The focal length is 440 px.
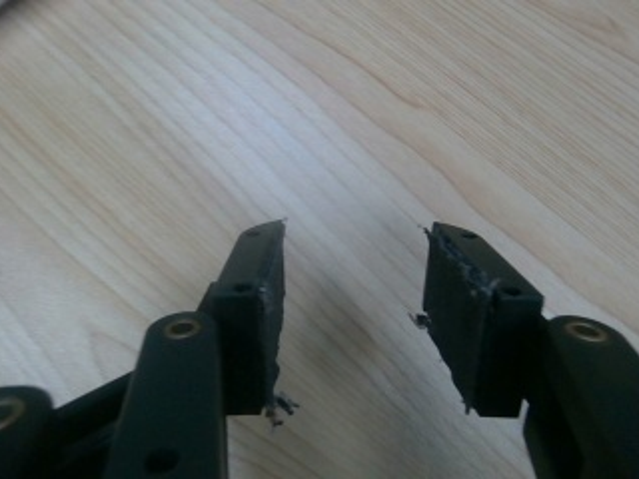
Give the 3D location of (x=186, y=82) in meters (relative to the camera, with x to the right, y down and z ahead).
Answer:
(-0.047, -0.055, 0.152)

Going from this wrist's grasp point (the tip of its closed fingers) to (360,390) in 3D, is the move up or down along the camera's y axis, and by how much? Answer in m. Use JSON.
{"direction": "down", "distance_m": 0.037}

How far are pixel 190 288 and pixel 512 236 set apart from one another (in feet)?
0.35

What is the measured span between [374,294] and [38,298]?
9.8cm

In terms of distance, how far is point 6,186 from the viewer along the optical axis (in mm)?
132

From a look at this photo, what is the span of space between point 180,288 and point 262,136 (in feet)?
0.19

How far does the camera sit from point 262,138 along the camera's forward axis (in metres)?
0.15

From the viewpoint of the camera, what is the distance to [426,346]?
0.13m

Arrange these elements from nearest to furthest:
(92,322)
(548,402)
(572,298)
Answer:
(548,402), (92,322), (572,298)

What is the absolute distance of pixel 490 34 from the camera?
17.6 centimetres

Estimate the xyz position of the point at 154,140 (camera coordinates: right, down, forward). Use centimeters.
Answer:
(-5.5, -3.3, 14.3)

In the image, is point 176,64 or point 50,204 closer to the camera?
point 50,204

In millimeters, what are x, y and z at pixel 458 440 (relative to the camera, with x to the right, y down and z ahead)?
(39, 57, 123)

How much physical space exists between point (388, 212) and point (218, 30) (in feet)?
0.30

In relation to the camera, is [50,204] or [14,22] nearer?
[50,204]

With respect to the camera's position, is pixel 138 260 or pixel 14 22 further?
pixel 14 22

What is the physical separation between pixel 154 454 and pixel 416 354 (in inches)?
3.75

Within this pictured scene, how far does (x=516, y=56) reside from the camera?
0.569 feet

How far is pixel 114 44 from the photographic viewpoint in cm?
15.3

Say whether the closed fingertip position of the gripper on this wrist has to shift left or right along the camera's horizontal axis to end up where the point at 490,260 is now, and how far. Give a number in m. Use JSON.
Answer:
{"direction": "right", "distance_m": 0.025}

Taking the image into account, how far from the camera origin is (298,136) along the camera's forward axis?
0.15m

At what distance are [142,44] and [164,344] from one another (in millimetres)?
131

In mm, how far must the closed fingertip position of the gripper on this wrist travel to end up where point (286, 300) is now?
27

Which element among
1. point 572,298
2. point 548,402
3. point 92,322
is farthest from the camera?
point 572,298

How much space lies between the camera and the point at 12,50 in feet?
0.48

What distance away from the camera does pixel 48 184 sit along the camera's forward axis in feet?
0.44

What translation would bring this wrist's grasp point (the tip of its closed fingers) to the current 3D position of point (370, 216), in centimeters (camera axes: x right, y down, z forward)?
(1.0, -1.4, 3.0)
